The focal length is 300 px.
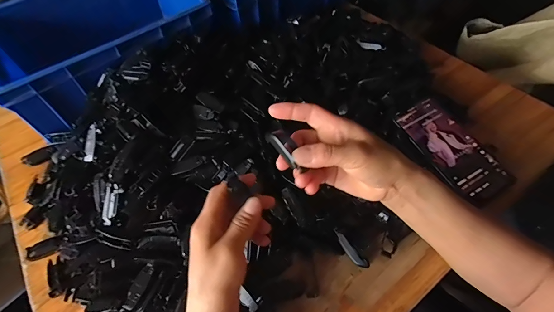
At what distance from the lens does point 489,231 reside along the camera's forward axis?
0.985 feet

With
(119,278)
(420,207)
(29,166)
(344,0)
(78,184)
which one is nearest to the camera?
(420,207)

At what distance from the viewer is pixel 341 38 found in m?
0.523

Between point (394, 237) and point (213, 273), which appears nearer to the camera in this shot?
point (213, 273)

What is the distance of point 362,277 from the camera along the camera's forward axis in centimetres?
35.2

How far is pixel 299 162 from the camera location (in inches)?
10.87

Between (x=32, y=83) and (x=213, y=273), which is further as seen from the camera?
(x=32, y=83)

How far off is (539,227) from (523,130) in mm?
195

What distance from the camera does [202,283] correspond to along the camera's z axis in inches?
9.63

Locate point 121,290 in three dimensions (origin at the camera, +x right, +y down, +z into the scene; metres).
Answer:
(-0.169, 0.146, 0.331)

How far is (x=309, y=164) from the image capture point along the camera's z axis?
274 mm

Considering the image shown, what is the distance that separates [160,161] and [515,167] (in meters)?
0.471

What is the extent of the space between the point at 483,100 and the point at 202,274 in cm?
52.4

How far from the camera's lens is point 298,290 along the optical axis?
34.5 centimetres

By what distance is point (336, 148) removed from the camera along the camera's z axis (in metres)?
0.271

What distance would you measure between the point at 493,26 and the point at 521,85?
148 mm

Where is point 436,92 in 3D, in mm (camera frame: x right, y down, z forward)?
(254, -102, 485)

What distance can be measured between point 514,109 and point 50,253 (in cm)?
70.4

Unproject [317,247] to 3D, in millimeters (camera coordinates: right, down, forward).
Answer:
(48, 109, 363)

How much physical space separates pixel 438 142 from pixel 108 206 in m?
0.438

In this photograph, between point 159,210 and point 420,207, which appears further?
point 159,210

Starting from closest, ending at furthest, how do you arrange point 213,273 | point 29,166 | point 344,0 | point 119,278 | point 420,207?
point 213,273, point 420,207, point 119,278, point 29,166, point 344,0

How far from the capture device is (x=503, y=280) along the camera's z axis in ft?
1.004
